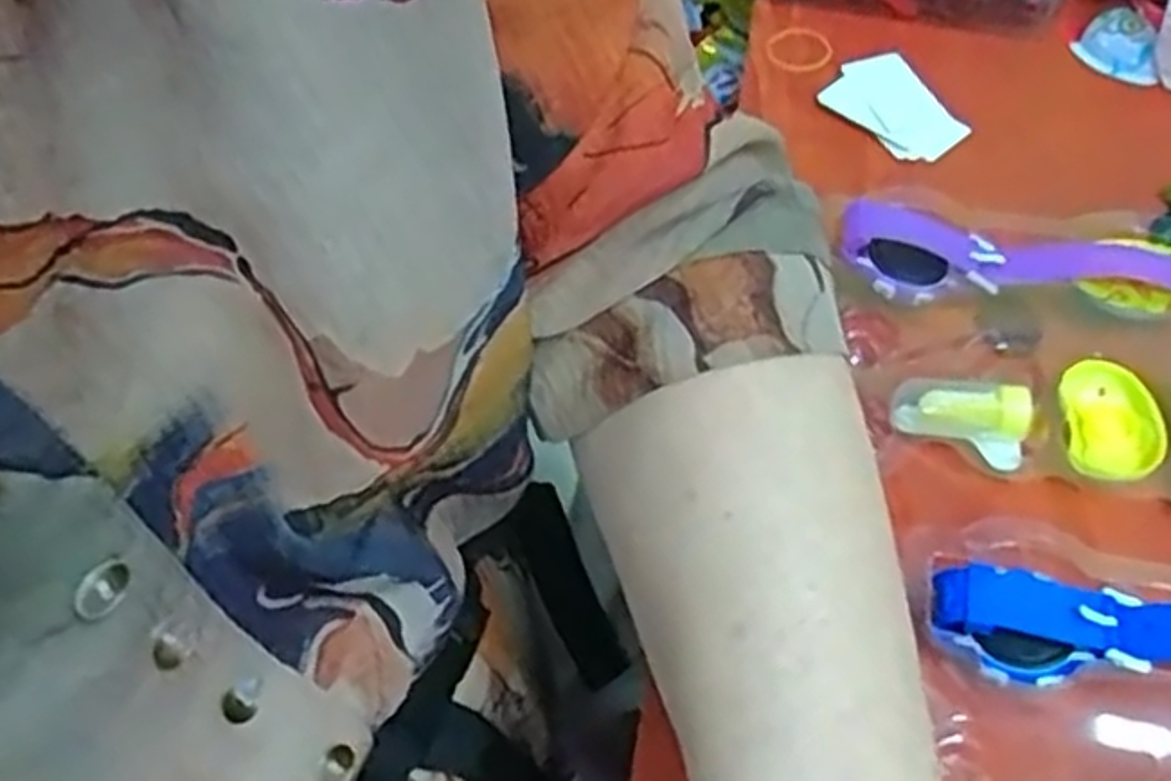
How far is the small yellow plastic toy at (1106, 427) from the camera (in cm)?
36.8
